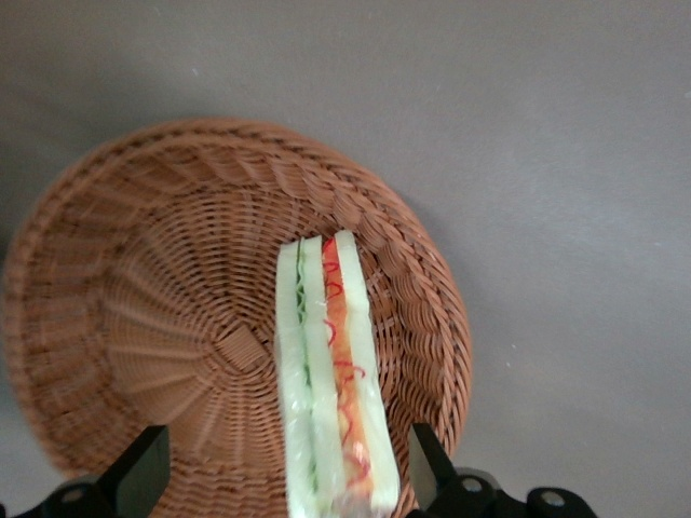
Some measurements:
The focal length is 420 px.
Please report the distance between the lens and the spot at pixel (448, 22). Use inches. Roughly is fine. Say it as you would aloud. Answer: Ten inches
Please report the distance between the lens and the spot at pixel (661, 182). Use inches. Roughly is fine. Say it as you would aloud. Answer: Ten inches
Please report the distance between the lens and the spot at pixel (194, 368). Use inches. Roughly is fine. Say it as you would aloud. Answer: Eleven inches
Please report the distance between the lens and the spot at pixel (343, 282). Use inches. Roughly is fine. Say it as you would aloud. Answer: Nine inches
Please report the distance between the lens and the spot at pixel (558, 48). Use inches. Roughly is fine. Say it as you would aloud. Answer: Nine inches
